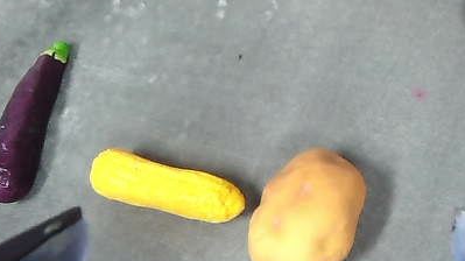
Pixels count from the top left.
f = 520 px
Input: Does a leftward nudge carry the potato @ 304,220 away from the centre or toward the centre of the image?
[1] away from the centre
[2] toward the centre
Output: [2] toward the centre
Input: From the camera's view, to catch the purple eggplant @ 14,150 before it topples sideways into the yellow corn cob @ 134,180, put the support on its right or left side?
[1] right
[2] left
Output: [1] right
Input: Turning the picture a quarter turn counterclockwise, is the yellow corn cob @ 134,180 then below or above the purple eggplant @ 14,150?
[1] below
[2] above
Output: [2] above
